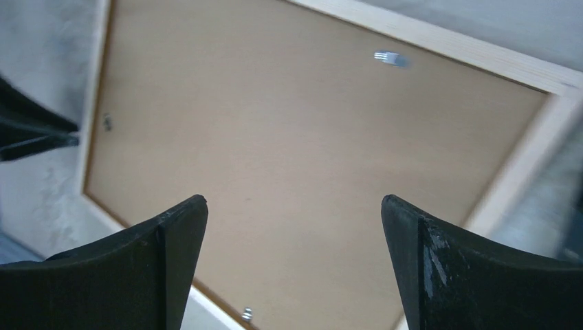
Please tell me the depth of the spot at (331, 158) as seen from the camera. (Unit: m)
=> 0.259
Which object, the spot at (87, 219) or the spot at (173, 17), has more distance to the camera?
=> spot at (87, 219)
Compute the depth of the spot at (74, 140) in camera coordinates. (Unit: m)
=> 0.395
